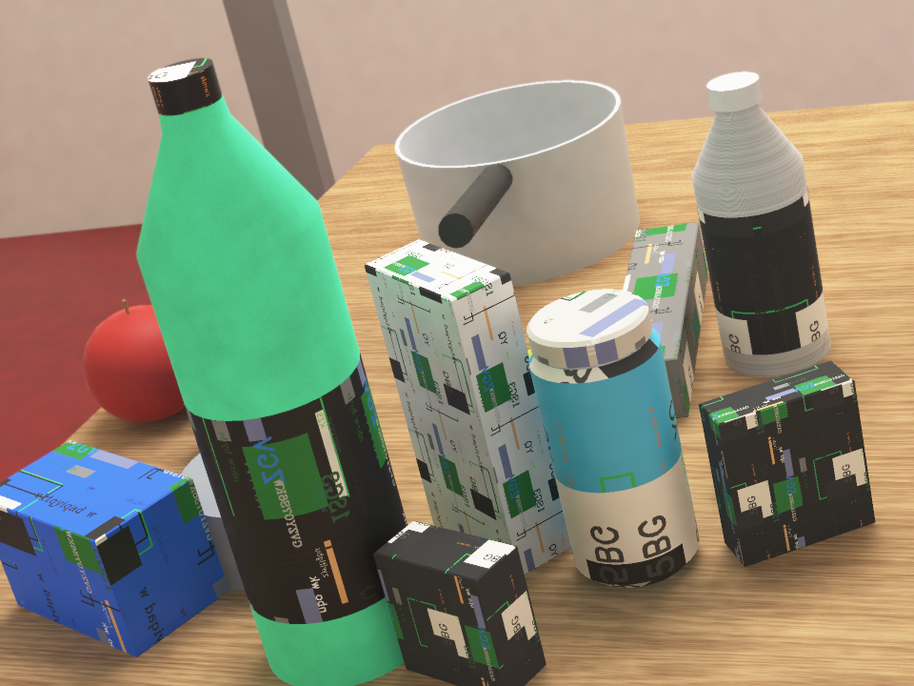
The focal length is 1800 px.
<question>Based on this photo, what's the distance between the box at [469, 397] and the pot at [539, 191]?</question>
<answer>0.383 meters</answer>
<question>How far from the camera would you say the box at [469, 397] is?</question>
<answer>0.909 meters</answer>
<question>Quick one: the pot at [539, 191] nearer the lens than point [28, 110]? Yes or no?</question>
<answer>Yes</answer>
<question>If I'm looking through this camera, how far away is point [703, 339]?</question>
<answer>1.151 meters</answer>
<question>I'd like to know which is nearer the camera: point [363, 55] or point [316, 464].</question>
<answer>Point [316, 464]</answer>
